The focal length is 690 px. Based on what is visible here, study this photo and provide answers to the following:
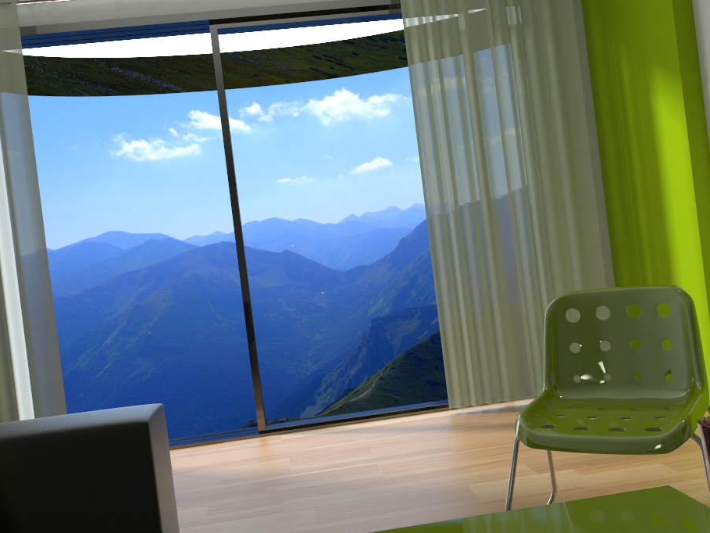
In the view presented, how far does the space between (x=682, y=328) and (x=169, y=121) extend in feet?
29.4

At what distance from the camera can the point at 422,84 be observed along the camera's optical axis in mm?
3999

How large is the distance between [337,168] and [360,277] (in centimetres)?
166

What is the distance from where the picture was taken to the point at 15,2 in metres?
3.72

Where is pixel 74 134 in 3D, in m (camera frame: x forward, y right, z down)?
(9.47, -3.87, -1.83)

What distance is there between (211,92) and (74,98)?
1881mm

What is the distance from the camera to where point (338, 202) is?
10265 mm

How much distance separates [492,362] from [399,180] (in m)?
6.41

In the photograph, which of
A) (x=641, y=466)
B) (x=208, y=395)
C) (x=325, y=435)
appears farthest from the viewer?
(x=208, y=395)

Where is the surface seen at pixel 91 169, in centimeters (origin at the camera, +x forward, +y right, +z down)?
(955, -366, -135)

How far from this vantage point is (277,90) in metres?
10.2

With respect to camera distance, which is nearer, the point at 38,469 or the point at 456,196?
the point at 38,469

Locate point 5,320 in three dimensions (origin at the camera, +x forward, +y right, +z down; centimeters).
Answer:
(373, -190, 29)

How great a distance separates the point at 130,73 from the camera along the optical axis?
9.80 meters

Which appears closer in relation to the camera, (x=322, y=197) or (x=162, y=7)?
(x=162, y=7)

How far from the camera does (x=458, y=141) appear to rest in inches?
159

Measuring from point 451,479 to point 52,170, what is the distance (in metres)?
8.14

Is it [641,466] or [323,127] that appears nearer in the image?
[641,466]

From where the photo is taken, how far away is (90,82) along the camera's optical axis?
9598mm

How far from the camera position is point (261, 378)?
1014 cm

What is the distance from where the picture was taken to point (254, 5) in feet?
13.2

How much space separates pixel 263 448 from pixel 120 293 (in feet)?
21.6

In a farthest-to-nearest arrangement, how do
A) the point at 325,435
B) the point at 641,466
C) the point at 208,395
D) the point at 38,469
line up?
the point at 208,395 → the point at 325,435 → the point at 641,466 → the point at 38,469
